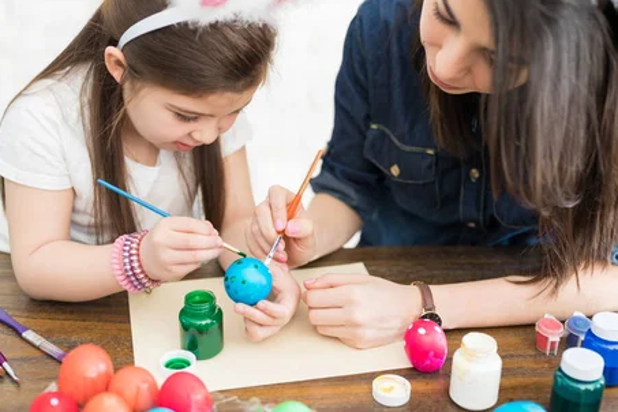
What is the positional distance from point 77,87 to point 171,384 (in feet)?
1.84

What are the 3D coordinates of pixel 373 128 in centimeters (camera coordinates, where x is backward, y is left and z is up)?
(-134, -11, 13)

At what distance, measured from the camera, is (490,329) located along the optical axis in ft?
3.43

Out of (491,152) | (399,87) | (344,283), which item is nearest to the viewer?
(491,152)

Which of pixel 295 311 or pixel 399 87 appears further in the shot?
pixel 399 87

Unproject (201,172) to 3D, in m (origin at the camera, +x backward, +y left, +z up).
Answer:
(-1.31, 0.18, 0.06)

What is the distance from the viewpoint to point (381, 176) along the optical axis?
1.41m

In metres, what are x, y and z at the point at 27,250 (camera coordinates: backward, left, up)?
(-1.09, 0.39, -0.06)

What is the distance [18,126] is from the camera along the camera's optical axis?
1139mm

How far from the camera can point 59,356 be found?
93 centimetres

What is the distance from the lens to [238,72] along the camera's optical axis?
1062mm

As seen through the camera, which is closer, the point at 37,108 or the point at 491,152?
the point at 491,152

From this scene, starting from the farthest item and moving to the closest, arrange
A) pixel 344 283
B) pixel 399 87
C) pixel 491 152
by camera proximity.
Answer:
pixel 399 87 → pixel 344 283 → pixel 491 152

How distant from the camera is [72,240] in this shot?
1.23m

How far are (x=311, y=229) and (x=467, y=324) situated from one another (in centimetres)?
26

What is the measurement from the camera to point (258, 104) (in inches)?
90.4

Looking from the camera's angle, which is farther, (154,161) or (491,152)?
(154,161)

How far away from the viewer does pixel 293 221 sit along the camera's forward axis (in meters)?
1.11

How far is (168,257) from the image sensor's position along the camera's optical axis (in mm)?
1007

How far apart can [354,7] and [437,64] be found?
4.58 feet

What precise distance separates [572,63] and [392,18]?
51cm

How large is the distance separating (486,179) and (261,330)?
19.5 inches
